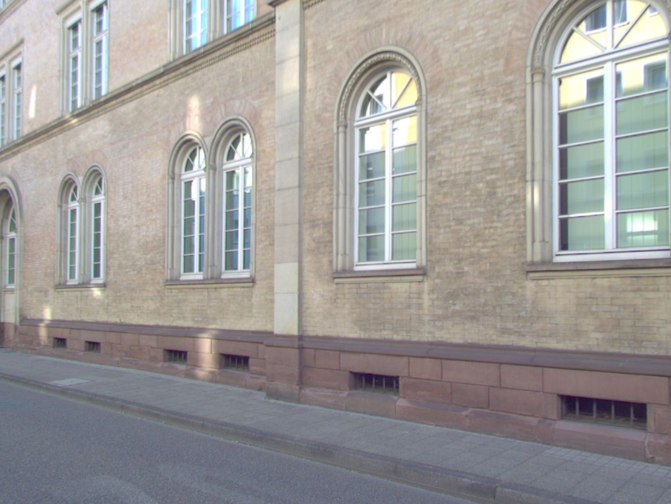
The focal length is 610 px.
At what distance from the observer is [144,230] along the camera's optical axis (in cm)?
1271

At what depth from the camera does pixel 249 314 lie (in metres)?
10.1

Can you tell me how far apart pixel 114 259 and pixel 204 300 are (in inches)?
142

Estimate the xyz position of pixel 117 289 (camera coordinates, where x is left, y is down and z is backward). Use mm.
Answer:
(4792, 794, -13389)

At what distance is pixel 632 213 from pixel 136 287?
9.69 meters

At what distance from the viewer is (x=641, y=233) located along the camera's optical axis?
6.37 metres

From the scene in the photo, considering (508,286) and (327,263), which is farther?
(327,263)

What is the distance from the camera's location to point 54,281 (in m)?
15.7

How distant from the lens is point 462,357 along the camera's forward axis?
6861 mm

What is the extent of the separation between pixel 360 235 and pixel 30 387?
23.1 ft

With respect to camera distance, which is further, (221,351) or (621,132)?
(221,351)

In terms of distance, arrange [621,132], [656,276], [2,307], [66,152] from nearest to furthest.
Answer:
[656,276]
[621,132]
[66,152]
[2,307]

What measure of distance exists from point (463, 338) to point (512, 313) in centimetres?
66

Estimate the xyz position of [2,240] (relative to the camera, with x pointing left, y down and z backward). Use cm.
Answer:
(1069, -34, -1959)

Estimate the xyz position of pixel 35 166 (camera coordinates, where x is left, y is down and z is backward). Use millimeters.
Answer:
(8281, -2291, -16958)

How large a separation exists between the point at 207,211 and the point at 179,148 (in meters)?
1.73

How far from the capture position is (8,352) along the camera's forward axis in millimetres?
17354

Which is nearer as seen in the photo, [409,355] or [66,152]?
[409,355]

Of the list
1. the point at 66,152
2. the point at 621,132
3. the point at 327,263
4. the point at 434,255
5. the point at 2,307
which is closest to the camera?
the point at 621,132

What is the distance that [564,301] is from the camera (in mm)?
6201

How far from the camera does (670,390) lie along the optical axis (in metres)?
5.41

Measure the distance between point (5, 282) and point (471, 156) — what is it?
1754 centimetres

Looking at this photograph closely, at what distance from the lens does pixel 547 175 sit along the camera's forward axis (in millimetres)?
6493
